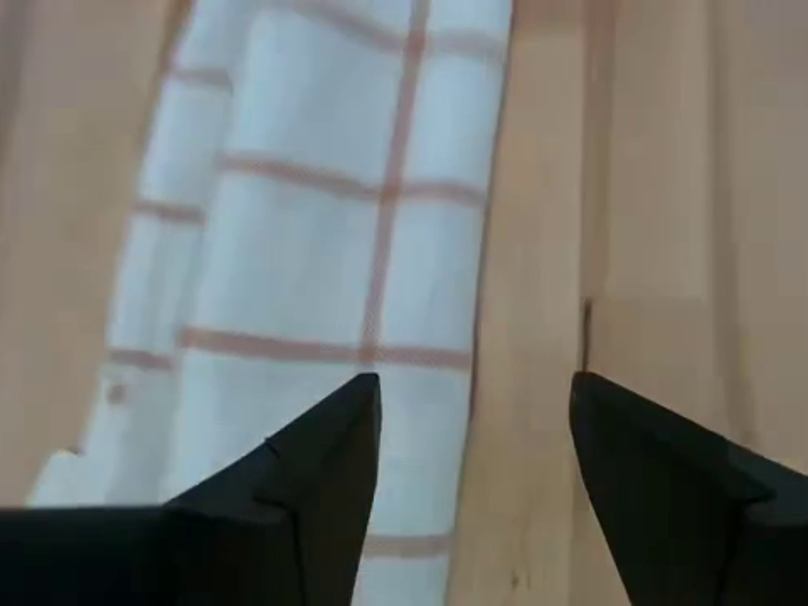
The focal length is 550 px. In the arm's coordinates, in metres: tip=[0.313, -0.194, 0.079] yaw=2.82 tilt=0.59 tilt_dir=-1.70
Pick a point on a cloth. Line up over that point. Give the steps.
Cloth: pixel (302, 253)
Spot straight below the gripper: (493, 415)
Offset right in the picture ≈ -0.072 m
Offset up in the picture ≈ 0.061 m
Picture right, in the arm's axes = (cos(yaw), sin(yaw)) = (cos(2.82), sin(2.82)) = (-0.949, 0.316)
Picture up, in the arm's axes = (-sin(yaw), cos(yaw)) = (-0.316, -0.949)
Move = offset right × picture right + offset up × picture up = -0.072 × (-0.949, 0.316) + 0.061 × (-0.316, -0.949) = (0.049, -0.081) m
Goal = tip + move = (0.313, -0.194) + (0.049, -0.081) = (0.362, -0.275) m
Distance to move = √(0.049² + (-0.081)²) = 0.095 m
Lined up before moving (within 0.02 m)? 0.095 ≥ 0.02, so no
